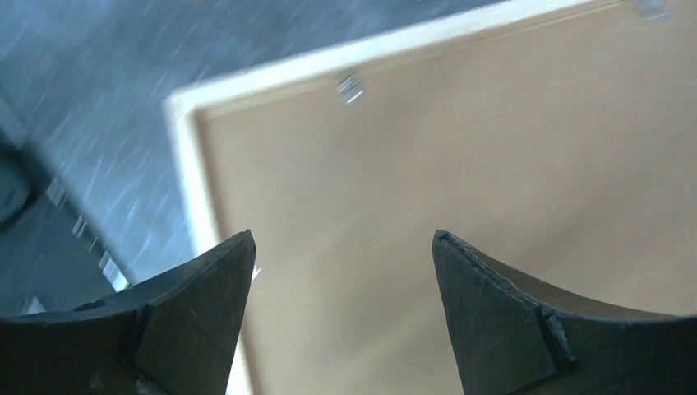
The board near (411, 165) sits 240 mm from the camera.
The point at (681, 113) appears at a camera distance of 226 mm.
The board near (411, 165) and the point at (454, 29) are 95 mm apart.
